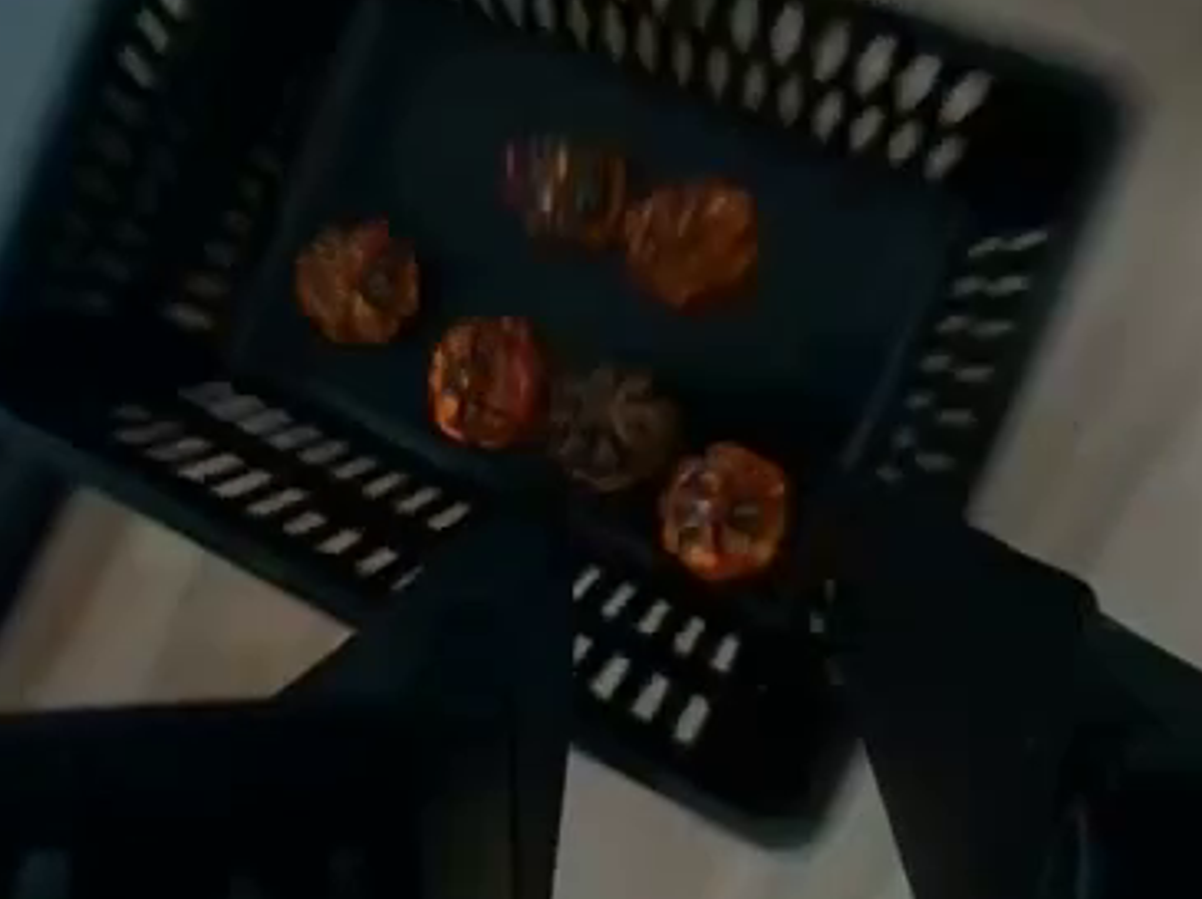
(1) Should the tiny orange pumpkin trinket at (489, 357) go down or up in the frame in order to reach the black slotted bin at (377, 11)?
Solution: up
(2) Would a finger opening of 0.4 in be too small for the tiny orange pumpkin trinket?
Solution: Yes.
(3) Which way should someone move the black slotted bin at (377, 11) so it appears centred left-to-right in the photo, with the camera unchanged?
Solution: right
